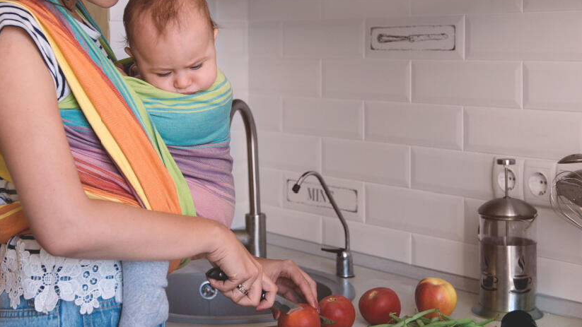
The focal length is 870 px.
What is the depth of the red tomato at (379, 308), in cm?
151.1
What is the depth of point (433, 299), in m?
1.533
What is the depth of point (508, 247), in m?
1.567
